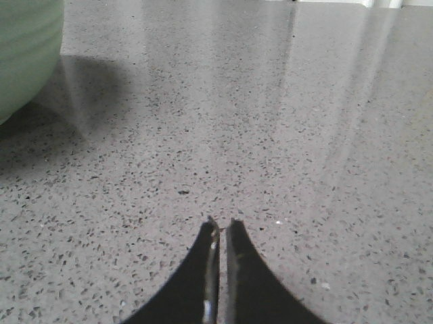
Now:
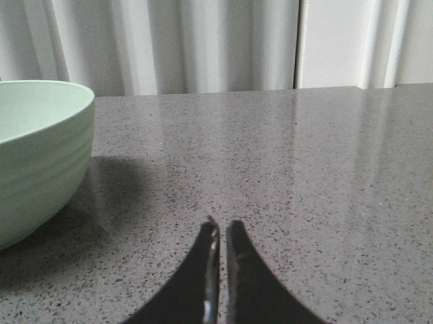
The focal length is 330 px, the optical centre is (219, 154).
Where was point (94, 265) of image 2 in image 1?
[67, 162]
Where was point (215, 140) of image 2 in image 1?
[204, 48]
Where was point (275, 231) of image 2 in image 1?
[264, 140]
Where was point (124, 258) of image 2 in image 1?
[100, 157]
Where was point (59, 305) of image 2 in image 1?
[28, 198]
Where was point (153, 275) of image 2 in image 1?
[133, 174]
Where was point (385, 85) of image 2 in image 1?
[391, 5]
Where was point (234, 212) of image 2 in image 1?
[222, 120]
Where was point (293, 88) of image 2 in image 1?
[293, 0]
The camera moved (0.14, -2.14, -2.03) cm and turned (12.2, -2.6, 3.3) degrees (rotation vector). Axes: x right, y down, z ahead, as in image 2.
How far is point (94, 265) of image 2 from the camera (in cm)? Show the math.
In image 1: (67, 162)
Lens distortion: small
With the camera's turn undone = (67, 162) rotated by (-12.2, 2.6, -3.3) degrees = (83, 241)
Shift in y = 241 - 265 = -24 px
Pixels from centre = 241 - 154 = 87 px
Depth = (focal length * move down - pixels from centre * move ahead) / shift = (330 * (-2.14) - 87 * (-2.03)) / (-24) = (-706.2 - (-176.61)) / (-24) = -529.59 / (-24) = 22.1 cm
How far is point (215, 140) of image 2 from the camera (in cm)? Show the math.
In image 1: (204, 48)
Lens distortion: small
With the camera's turn undone = (204, 48) rotated by (-12.2, 2.6, -3.3) degrees = (216, 122)
Shift in y = 122 - 140 = -18 px
Pixels from centre = 122 - 154 = -32 px
Depth = (focal length * move down - pixels from centre * move ahead) / shift = (330 * (-2.14) - (-32) * (-2.03)) / (-18) = (-706.2 - 64.96) / (-18) = -771.16 / (-18) = 42.8 cm
